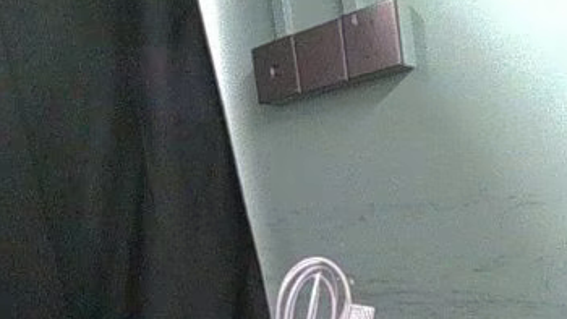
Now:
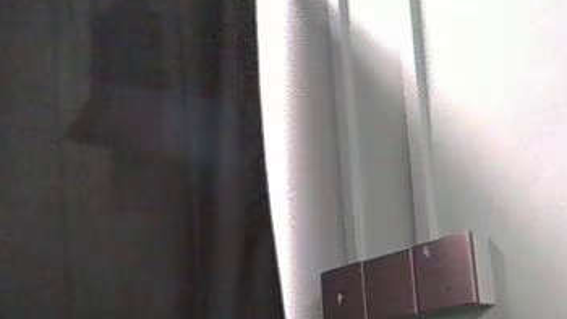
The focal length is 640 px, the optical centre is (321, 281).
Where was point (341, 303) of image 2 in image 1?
[273, 76]
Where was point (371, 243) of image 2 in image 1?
[299, 16]
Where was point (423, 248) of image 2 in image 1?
[351, 17]
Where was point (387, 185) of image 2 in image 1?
out of view
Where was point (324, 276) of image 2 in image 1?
[256, 51]
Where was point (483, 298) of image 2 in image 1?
[406, 61]
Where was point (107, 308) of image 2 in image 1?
[50, 87]
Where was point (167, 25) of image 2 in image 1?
out of view
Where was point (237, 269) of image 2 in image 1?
[168, 49]
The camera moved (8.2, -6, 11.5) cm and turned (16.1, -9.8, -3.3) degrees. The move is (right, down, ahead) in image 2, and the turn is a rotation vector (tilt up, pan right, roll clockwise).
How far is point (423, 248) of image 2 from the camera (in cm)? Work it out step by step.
Match in image 1: (351, 17)
Lens distortion: small
With the camera's turn undone = (351, 17) rotated by (-16.1, 9.8, 3.3) degrees = (467, 212)
Disparity in x = 467 - 423 = 44 px
Pixels from centre = 467 - 321 = 146 px
Depth = (focal length * move right - pixels from centre * move ahead) / disparity = (640 * 8.2 - 146 * 11.5) / 44 = (5248 - 1679) / 44 = 3569 / 44 = 81.1 cm
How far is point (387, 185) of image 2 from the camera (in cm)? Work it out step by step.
Match in image 1: out of view, so can't triangulate
Estimated depth ≈ 90.5 cm
